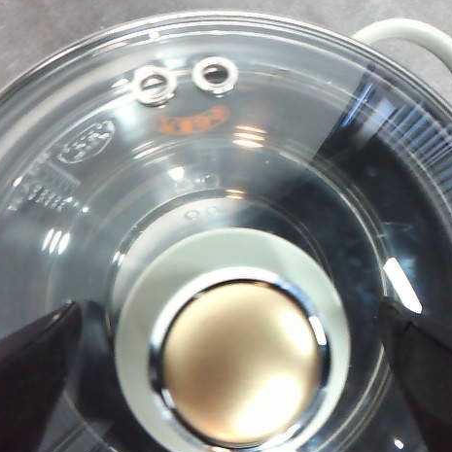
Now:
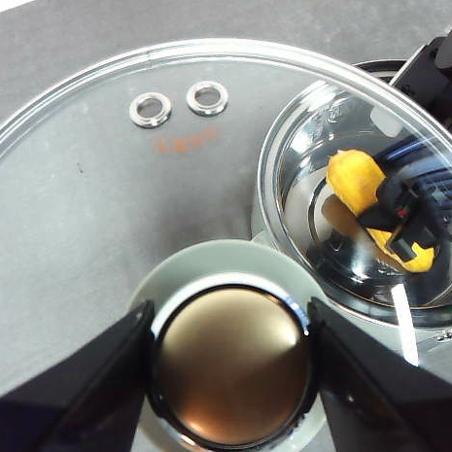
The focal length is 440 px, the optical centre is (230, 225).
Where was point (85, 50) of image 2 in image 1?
out of view
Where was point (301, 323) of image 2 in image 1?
moved
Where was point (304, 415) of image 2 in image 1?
moved
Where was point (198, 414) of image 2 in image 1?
moved
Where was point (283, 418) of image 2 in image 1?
moved
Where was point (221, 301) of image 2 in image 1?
moved
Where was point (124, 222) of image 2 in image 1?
out of view
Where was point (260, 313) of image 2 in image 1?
moved
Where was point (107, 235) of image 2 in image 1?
out of view
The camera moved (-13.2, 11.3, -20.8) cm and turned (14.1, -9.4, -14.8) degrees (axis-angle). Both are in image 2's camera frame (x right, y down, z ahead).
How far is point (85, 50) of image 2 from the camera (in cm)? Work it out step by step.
Match in image 1: out of view, so can't triangulate
Depth ~ 60.8 cm
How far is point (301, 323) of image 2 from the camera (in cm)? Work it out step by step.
Match in image 1: it moved, so can't triangulate
Depth ~ 11.1 cm
